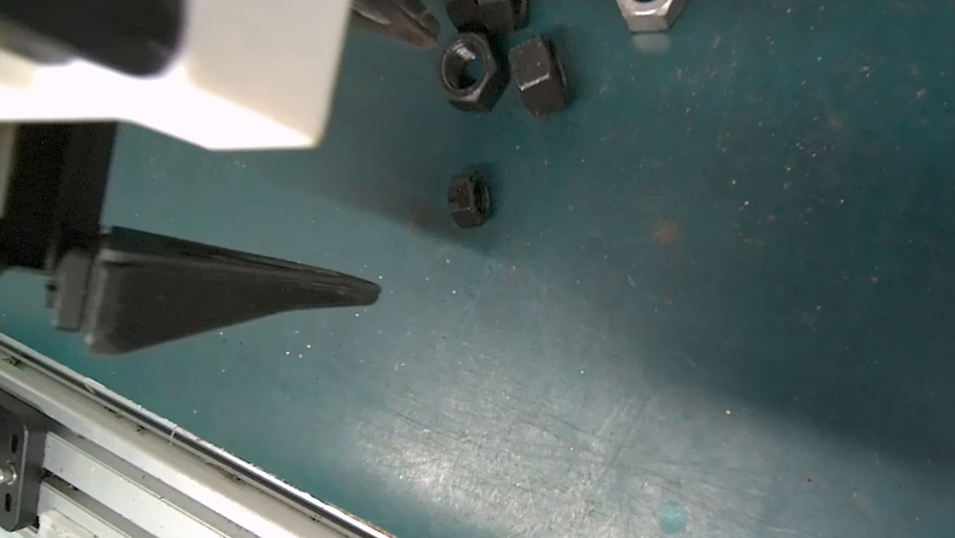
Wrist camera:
The large black nut seen at (471, 72) width? Answer: about 24 mm
Depth of the large black nut seen at (471, 72) from the viewer? Answer: about 219 mm
